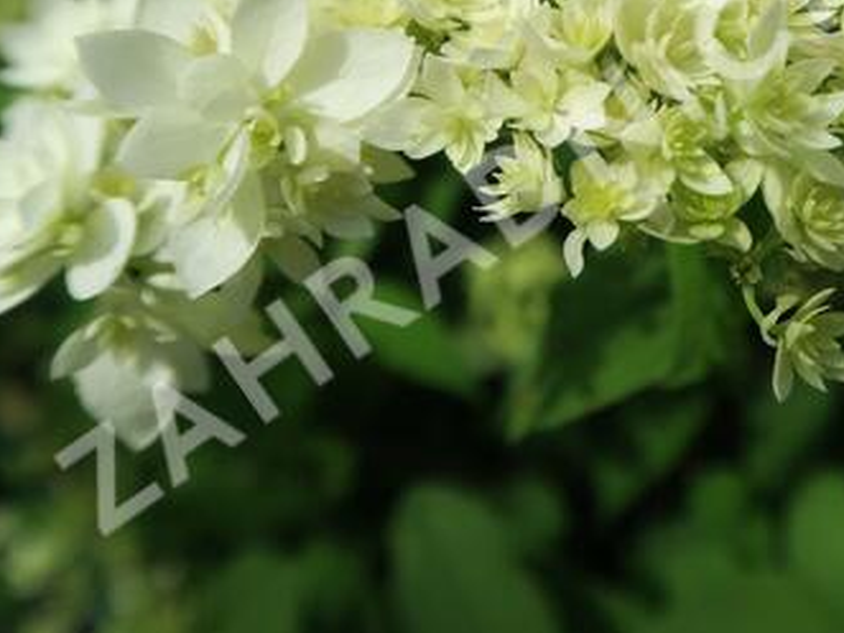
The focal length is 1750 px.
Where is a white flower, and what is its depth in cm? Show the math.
Position in the image: (240, 111)
Edges: (144, 177), (388, 31)
Apparent size = √((388 − 144)² + (177 − 31)²) = 284 px
Actual size ≈ 2.7 cm
Depth = focal length × actual size / apparent size = 1750 × 2.7 / 284 = 16.6 cm
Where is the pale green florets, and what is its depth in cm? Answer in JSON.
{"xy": [697, 8], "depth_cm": 16.2}
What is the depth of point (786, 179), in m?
0.162
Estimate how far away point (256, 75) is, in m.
0.164
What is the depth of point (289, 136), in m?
0.165
